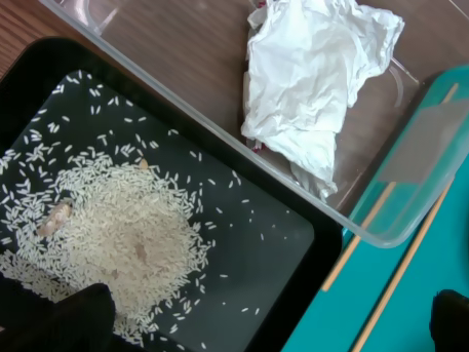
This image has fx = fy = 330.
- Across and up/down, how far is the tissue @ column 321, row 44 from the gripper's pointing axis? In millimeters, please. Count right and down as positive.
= 36, -57
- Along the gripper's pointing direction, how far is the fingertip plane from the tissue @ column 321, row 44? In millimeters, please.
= 207
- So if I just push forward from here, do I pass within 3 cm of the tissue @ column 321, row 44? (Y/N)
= N
